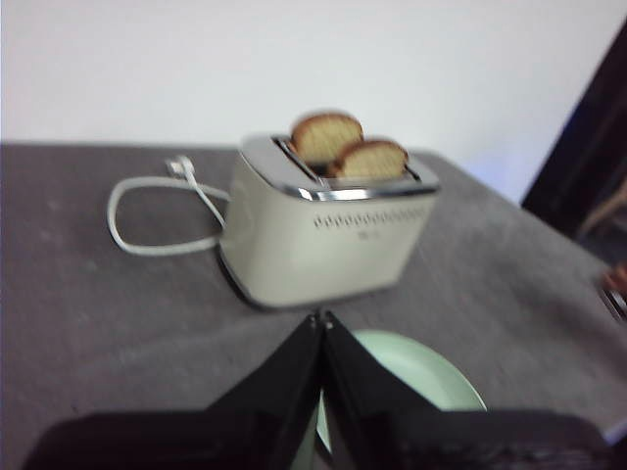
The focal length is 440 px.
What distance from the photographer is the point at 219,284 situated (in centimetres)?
56.3

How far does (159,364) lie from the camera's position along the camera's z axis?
17.50 inches

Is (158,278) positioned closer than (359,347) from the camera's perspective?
No

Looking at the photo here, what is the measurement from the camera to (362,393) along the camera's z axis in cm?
8.4

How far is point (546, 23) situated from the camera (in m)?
1.21

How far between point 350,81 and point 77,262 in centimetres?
69.4

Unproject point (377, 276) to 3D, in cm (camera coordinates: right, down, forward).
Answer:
(7.6, 5.5, 59.4)

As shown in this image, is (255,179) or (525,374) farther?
(525,374)

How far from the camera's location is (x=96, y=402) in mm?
396

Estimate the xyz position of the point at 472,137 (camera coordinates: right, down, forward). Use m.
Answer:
(0.463, -0.299, 1.360)

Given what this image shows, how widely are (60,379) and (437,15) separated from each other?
1.00 metres

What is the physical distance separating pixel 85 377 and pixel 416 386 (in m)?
0.34

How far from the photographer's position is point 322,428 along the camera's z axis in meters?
0.42

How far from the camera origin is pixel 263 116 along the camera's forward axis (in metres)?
0.93

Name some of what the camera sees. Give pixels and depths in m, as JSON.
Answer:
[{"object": "toaster", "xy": [323, 240], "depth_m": 0.489}, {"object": "plate", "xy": [421, 367], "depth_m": 0.515}, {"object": "table", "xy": [148, 210], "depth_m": 0.658}]

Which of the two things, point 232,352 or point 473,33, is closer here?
point 232,352

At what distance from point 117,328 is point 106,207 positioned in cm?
23.4

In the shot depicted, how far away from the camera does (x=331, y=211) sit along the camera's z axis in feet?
1.53
